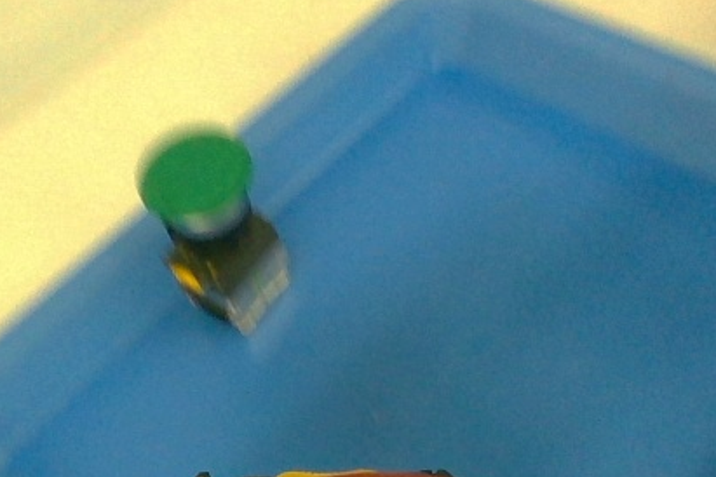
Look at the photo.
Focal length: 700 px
[request] Of the green-capped button at (195, 181) and the tray at (535, 213), which has the smaller depth?
[reply] green-capped button
[request] Before I do anything, I need to know how wide the green-capped button at (195, 181) is. Measure in cm.
[reply] 3.4
